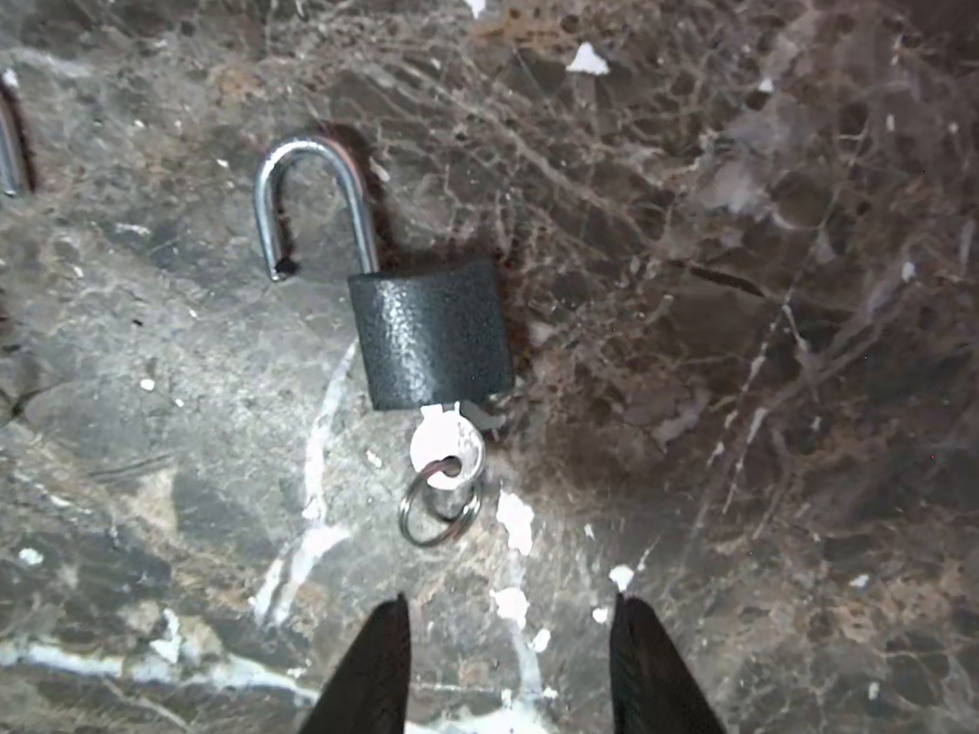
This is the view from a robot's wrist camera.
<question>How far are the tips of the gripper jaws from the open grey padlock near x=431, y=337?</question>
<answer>5 cm.</answer>
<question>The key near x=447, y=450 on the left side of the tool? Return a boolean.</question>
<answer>True</answer>
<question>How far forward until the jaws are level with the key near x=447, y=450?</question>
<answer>5 cm.</answer>
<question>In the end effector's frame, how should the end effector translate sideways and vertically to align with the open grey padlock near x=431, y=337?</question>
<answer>1 cm left, 2 cm up.</answer>
